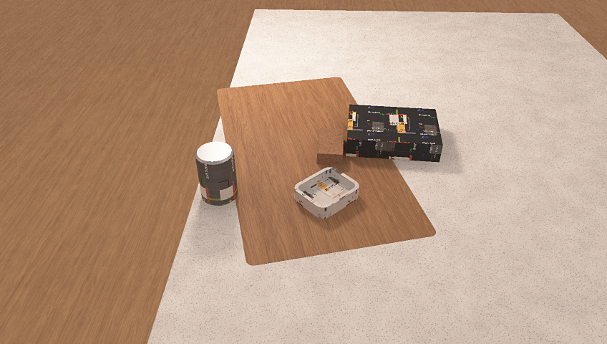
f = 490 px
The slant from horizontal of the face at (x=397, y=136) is 0 deg.
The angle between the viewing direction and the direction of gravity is 53 deg.
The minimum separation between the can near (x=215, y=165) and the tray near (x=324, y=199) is 4.6 inches.
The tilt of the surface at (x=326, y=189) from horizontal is 0 deg.
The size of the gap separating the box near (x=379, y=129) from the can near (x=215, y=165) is 10.4 inches.
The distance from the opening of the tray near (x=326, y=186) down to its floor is 0.8 inches.
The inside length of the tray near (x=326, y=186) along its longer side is 3.8 inches.
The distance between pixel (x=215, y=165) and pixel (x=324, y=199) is 9.0 inches.
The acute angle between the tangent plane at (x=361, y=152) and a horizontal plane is 90 deg.
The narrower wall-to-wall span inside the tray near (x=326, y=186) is 3.1 inches.
